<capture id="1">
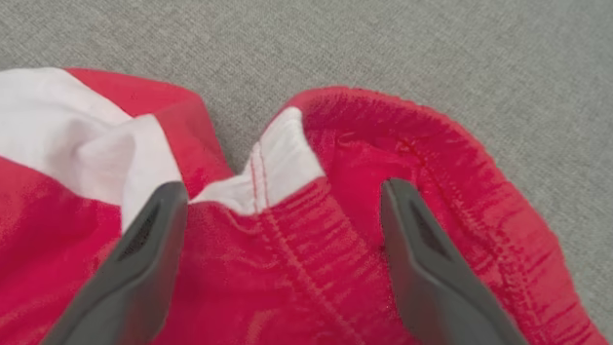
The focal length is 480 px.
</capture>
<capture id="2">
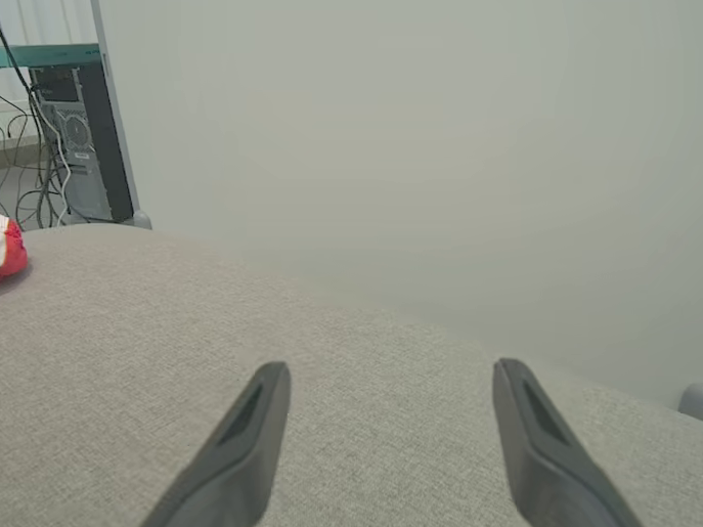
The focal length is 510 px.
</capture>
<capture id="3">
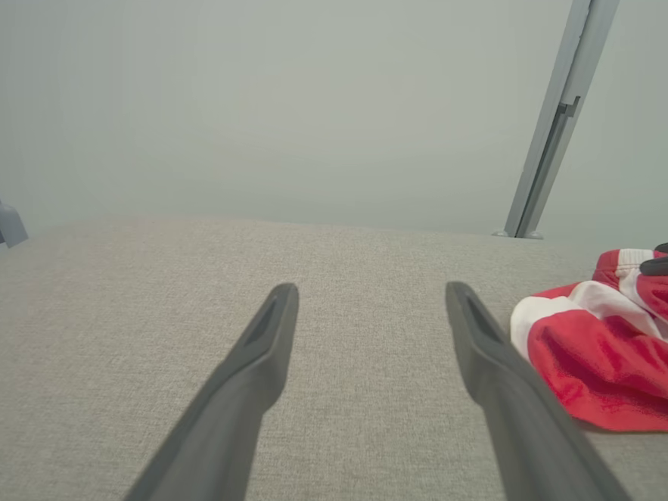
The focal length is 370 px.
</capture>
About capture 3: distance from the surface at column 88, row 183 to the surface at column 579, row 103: 87 cm
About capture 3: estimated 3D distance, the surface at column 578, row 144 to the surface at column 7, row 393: 80 cm
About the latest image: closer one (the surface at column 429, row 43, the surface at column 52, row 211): the surface at column 429, row 43
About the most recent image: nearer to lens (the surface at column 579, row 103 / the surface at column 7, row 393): the surface at column 7, row 393
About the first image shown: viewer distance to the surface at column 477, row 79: 18 cm
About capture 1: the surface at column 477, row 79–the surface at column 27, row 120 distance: 15 cm
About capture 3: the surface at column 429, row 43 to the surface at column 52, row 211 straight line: 72 cm
